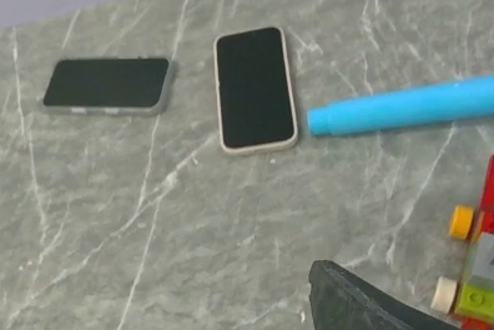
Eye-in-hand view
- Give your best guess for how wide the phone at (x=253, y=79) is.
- 2.9 in
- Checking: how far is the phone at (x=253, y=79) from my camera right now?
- About 22.1 in from the camera.
